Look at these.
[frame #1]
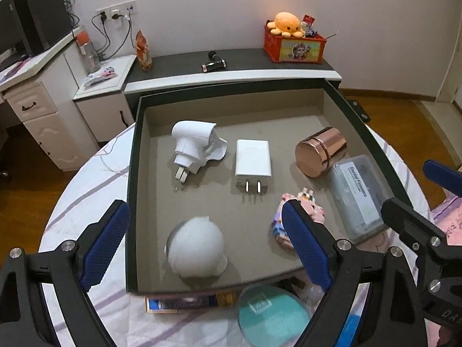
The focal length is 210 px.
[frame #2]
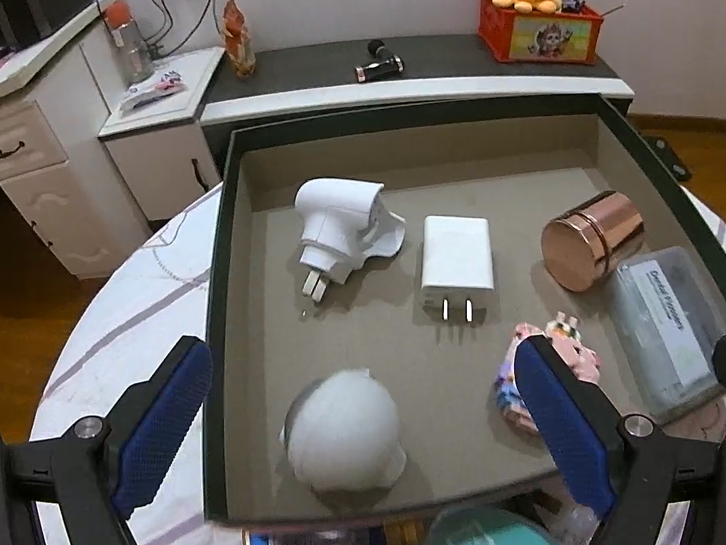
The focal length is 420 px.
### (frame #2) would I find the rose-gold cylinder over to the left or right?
right

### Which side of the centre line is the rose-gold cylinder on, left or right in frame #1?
right

